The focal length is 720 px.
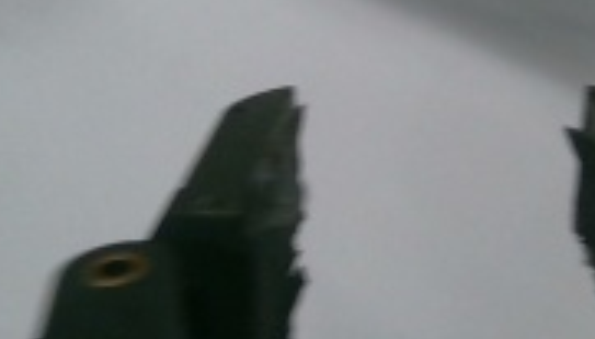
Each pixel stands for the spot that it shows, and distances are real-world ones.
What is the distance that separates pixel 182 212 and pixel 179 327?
1.4 centimetres

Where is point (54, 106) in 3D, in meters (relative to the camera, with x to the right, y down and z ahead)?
(-0.096, -0.026, 0.297)

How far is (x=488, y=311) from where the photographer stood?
205mm

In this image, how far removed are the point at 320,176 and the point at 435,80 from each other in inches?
2.05

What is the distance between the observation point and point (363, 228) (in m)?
0.23

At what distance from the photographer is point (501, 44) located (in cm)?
24.2

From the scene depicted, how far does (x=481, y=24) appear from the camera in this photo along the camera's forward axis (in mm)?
248

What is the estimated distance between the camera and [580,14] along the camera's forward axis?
23.6cm

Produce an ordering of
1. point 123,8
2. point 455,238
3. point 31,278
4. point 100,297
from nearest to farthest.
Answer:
1. point 100,297
2. point 455,238
3. point 31,278
4. point 123,8

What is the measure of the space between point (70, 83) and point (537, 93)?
186 mm

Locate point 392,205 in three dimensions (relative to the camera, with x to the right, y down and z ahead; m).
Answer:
(0.031, 0.011, 0.229)

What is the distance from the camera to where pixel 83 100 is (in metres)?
0.29

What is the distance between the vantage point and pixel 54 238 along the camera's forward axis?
26.7cm

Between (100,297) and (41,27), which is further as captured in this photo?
(41,27)

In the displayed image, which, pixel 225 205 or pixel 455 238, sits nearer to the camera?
pixel 225 205

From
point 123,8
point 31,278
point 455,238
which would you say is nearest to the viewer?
point 455,238

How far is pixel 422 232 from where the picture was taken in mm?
222

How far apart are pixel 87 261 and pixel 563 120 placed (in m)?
0.18

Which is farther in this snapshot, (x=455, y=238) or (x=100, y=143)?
(x=100, y=143)

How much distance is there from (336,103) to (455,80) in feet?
0.14

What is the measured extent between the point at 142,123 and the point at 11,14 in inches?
4.03

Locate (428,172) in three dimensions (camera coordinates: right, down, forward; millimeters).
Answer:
(43, 1, 229)

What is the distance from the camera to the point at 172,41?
29.4cm
